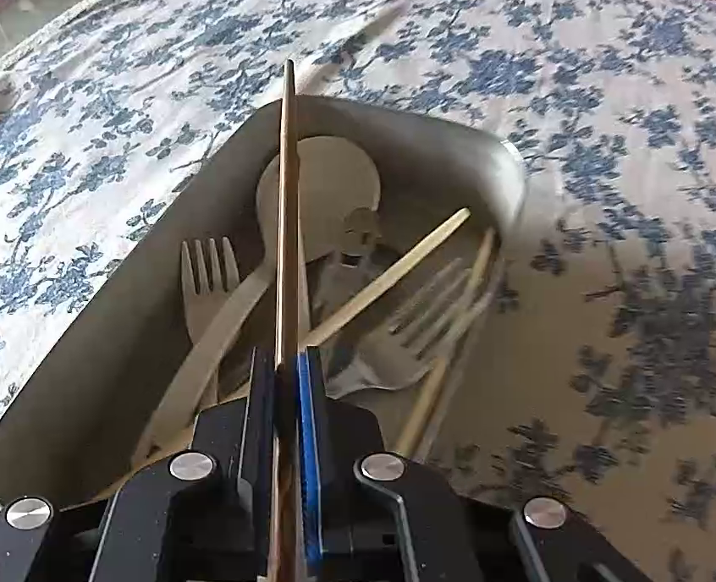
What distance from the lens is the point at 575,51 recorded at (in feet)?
1.109

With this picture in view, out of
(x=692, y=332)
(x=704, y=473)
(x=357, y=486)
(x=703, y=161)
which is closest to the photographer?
(x=357, y=486)

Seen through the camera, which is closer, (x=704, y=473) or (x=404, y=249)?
(x=704, y=473)

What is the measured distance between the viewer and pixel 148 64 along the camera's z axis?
1.206ft

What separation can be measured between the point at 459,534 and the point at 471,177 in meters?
0.175

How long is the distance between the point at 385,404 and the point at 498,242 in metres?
0.091

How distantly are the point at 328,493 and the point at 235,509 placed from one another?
0.015m

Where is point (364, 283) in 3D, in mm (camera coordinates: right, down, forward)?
(3, -3, 219)

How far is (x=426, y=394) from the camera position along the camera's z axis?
0.196m

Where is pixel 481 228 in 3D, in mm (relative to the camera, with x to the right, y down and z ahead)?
(58, -28, 236)

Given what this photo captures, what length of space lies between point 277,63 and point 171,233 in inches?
8.27

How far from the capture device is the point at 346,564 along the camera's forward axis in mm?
71

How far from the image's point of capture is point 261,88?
32.7 cm

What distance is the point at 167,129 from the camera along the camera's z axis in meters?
0.307

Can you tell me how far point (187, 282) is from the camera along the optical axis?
0.206 metres

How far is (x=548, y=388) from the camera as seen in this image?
0.642 feet

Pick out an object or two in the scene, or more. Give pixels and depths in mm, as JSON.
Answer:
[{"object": "metal tray", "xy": [85, 343], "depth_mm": 165}, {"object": "brown chopstick", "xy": [286, 208], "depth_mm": 159}]

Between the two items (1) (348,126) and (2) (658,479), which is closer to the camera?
(2) (658,479)
